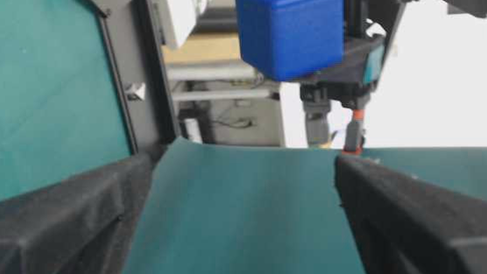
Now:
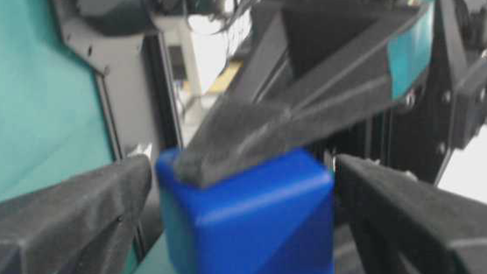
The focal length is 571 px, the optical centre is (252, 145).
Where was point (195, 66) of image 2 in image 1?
[171, 24]
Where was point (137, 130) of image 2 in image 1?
[131, 73]
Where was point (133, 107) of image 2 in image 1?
[127, 51]
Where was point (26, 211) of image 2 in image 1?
on the gripper
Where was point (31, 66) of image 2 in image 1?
[50, 6]
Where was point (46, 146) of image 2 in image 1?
[65, 75]
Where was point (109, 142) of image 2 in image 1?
[111, 79]
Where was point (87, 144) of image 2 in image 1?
[94, 78]
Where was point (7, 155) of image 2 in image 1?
[38, 78]
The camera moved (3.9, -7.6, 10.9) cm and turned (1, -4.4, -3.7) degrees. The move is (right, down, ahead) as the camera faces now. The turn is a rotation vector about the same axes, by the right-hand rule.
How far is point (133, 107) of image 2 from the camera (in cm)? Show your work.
Match in image 1: (127, 51)
Lens distortion: small
Corrected for the turn = (127, 51) rotated by (-1, 4.4, 3.7) degrees = (178, 56)
Parallax in y = 56 − 107 = -51 px
Pixels from centre = 56 − 145 = -89 px
Depth = (focal length × move down − pixels from centre × move ahead) / parallax = (571 × (-7.6) − (-89) × 10.9) / (-51) = (-4339.6 − (-970.1)) / (-51) = -3369.5 / (-51) = 66.1 cm
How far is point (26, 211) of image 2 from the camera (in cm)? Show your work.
Match in image 1: it moves with the camera, so can't triangulate
Depth by eye ≈ 10.4 cm
